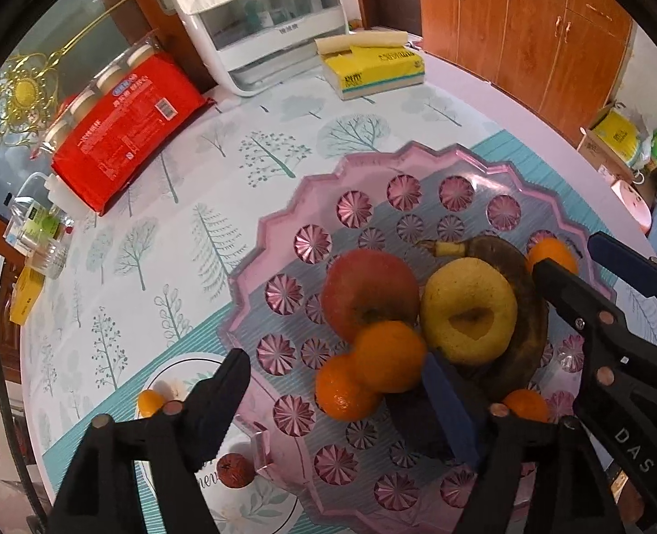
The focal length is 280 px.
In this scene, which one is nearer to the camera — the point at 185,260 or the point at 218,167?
the point at 185,260

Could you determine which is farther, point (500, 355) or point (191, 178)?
point (191, 178)

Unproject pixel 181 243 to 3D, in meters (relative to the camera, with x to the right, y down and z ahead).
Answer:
(-0.175, -0.030, 0.295)

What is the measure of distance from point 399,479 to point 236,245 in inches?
10.03

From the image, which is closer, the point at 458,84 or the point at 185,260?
the point at 185,260

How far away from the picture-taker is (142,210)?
1.129ft

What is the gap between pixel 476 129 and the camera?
28.3 centimetres

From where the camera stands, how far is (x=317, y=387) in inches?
6.35

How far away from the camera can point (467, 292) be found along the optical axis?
0.478ft

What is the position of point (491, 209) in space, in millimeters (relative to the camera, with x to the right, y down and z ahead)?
(131, -48, 190)

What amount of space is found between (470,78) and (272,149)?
1.152 feet

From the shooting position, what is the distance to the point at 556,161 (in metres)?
0.244

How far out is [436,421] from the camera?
0.125m

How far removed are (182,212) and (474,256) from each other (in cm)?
33.2

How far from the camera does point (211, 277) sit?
0.266 meters

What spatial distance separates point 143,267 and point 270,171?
20.3 cm

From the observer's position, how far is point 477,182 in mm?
190

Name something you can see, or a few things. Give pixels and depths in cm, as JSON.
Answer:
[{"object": "yellow apple", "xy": [468, 310], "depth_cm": 14.6}, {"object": "orange", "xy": [555, 252], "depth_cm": 13.4}]
